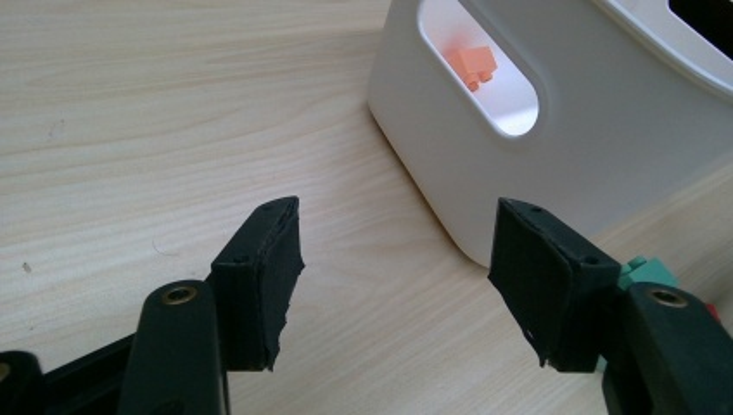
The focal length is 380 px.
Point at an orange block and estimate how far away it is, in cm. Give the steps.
Location: (472, 63)
Edge pixels: (464, 49), (488, 81)
Size in the image = √((488 − 464)² + (81 − 49)²) = 40 px
Real size ≈ 3.1 cm
Depth = focal length × real size ÷ size in the image = 380 × 3.1 ÷ 40 = 29.4 cm
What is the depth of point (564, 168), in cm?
14.5
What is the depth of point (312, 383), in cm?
17.2
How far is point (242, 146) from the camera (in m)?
0.230
